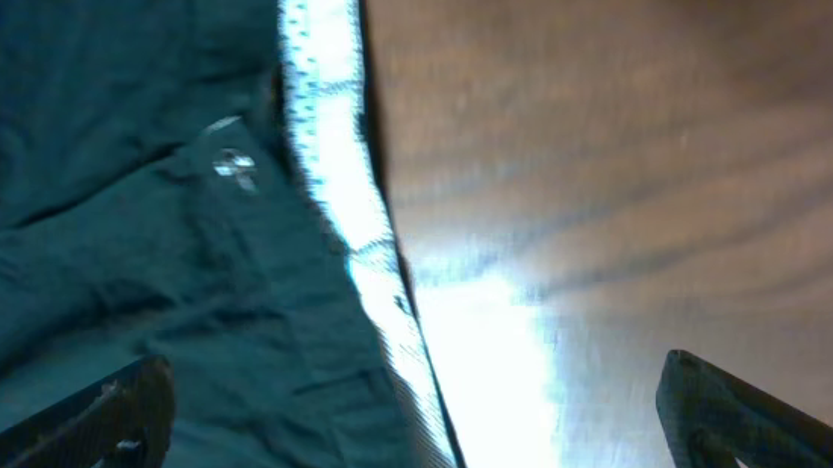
<question>Figure out the distance from the fingertips to the dark garment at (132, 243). (Unit: cm) Number only.</question>
<answer>20.6</answer>
